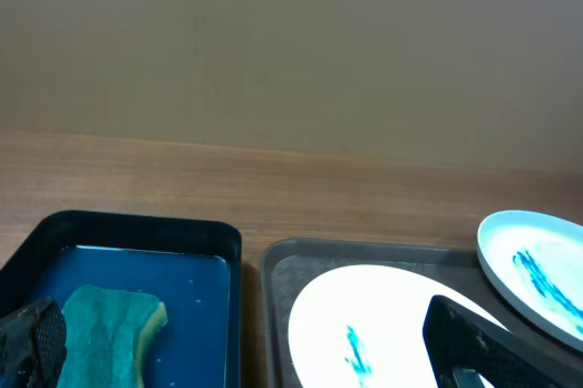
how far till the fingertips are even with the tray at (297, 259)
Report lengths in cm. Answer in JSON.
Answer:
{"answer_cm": 23.3}
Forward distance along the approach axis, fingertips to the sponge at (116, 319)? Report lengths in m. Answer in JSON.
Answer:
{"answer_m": 0.116}
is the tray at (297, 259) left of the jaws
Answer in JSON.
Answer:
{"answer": false}
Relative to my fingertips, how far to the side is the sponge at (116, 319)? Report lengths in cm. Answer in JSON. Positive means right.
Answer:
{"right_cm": -9.0}
